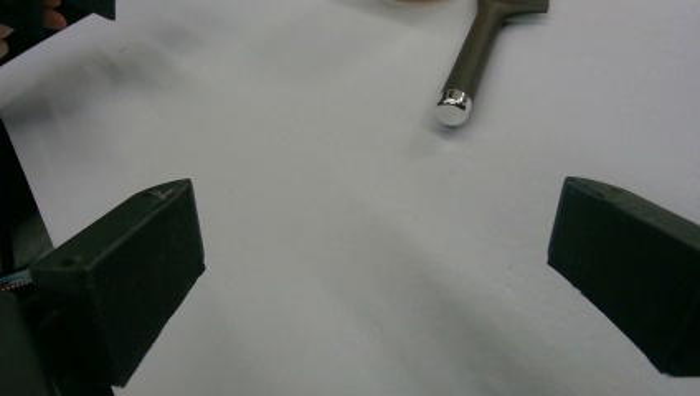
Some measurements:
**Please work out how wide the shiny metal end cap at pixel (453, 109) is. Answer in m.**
Approx. 0.017 metres

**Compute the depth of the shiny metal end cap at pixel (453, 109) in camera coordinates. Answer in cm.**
Approx. 19.3 centimetres

